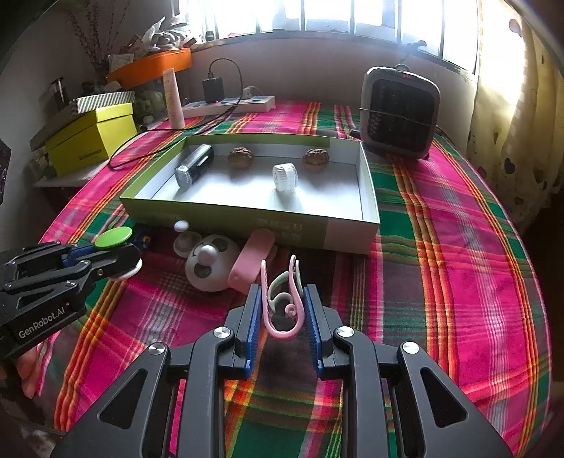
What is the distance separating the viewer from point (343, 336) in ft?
0.246

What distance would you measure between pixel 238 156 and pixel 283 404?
0.806 ft

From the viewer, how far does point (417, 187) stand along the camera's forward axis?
231 millimetres

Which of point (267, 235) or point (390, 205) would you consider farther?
point (390, 205)

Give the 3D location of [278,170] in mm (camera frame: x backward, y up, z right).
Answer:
(-202, 63, -2)

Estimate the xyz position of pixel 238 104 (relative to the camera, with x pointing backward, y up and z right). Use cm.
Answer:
(-42.1, 30.0, -9.5)

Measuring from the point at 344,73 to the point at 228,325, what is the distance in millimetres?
658

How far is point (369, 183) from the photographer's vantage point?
0.179m

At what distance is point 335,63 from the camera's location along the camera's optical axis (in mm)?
452

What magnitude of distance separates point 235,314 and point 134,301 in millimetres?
112

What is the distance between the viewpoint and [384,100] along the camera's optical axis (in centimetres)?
23.1

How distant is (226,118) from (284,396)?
48.2cm

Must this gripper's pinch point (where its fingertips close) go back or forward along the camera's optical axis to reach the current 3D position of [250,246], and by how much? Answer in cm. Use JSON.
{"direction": "forward", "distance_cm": 2.0}

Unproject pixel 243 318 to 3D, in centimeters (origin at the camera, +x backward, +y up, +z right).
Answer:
(-8.9, -3.6, -1.6)

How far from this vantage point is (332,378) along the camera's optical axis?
66 mm

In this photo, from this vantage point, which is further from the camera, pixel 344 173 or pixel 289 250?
pixel 344 173

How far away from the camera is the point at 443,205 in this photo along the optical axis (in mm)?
208

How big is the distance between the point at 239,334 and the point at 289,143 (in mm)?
235

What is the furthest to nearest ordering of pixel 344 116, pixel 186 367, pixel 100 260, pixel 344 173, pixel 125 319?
pixel 344 116 → pixel 344 173 → pixel 125 319 → pixel 100 260 → pixel 186 367

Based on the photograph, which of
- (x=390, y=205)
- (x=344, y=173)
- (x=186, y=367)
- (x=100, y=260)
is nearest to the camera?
(x=186, y=367)

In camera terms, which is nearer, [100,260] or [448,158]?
[100,260]

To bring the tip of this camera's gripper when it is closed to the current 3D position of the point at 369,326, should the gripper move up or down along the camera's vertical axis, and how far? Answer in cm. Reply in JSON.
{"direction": "down", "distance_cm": 2.4}

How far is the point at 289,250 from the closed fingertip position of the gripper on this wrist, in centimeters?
5.0

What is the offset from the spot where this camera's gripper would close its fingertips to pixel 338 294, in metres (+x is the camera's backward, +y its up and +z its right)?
(-0.017, -0.005, 0.040)

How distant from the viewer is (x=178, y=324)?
13.2cm

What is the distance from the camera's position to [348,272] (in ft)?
0.515

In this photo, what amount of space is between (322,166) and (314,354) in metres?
0.203
